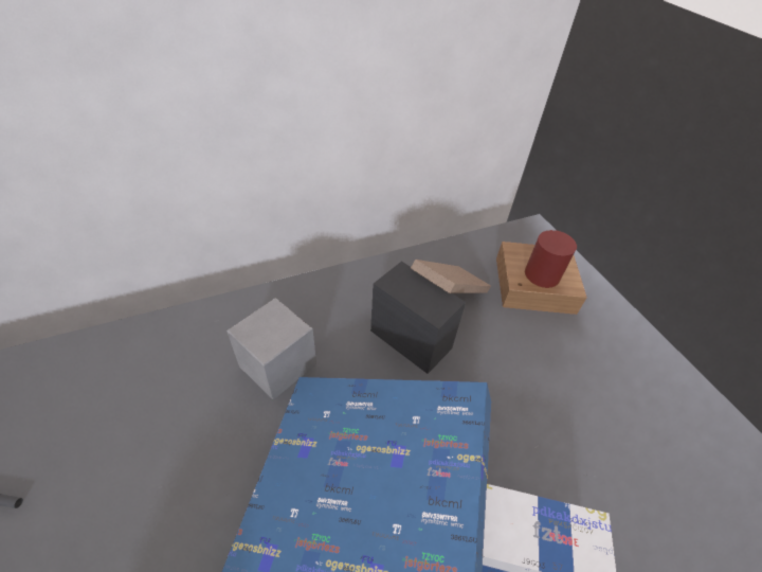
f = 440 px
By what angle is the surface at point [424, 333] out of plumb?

Approx. 0°.

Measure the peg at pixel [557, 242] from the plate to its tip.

Approx. 4 cm.

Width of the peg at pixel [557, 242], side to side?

Approx. 3 cm.

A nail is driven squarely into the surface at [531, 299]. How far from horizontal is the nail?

Approx. 0°.

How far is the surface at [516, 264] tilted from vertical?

Approx. 90°.

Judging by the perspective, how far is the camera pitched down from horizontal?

Approx. 48°.

